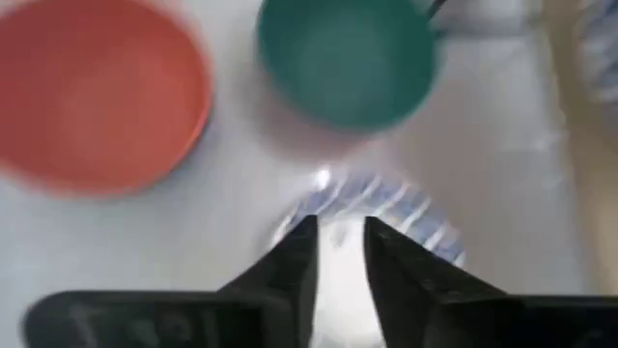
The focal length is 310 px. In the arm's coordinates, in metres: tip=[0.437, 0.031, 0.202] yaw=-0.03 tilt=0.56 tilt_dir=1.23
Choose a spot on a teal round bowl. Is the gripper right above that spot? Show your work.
Teal round bowl: at (349, 53)
Spot straight below the gripper: (282, 230)
Gap right in the picture ~ 0.054 m
Gap up in the picture ~ 0.164 m
Picture right, in the arm's axes = (cos(yaw), sin(yaw)) = (cos(-0.03), sin(-0.03)) = (1.000, -0.030)
Picture up, in the arm's axes = (-sin(yaw), cos(yaw)) = (0.030, 1.000)
Move = gap right * picture right + gap up * picture up = 0.054 * (1.000, -0.030) + 0.164 * (0.030, 1.000) = (0.059, 0.162) m
Target = tip + move = (0.437, 0.031) + (0.059, 0.162) = (0.496, 0.193) m
Length of the move = sqrt(0.059**2 + 0.162**2) = 0.172 m
Lined up (within 0.02 m)? 0.172 >= 0.02, so no
